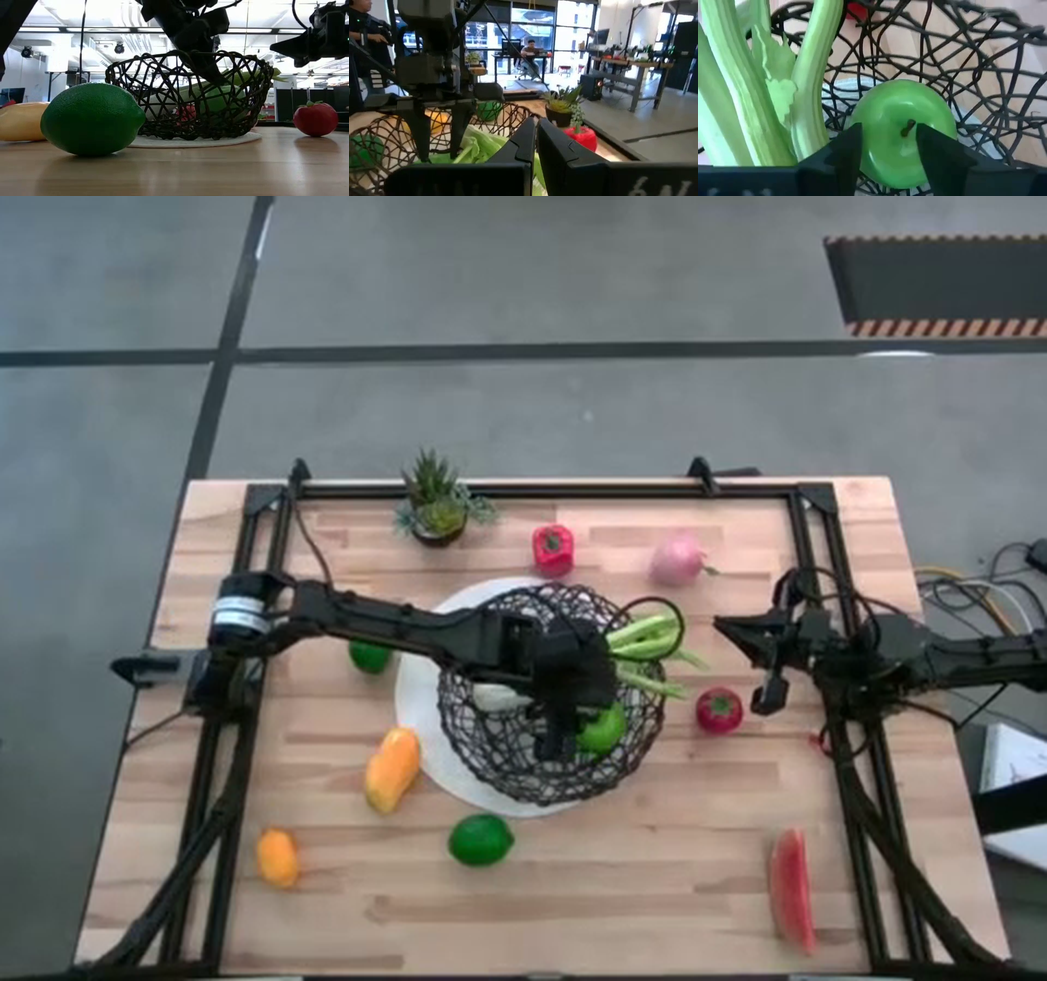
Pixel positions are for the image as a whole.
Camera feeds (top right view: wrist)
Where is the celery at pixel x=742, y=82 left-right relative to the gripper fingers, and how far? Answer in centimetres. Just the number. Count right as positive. -7.3
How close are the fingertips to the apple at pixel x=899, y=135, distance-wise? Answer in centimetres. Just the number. 0.9
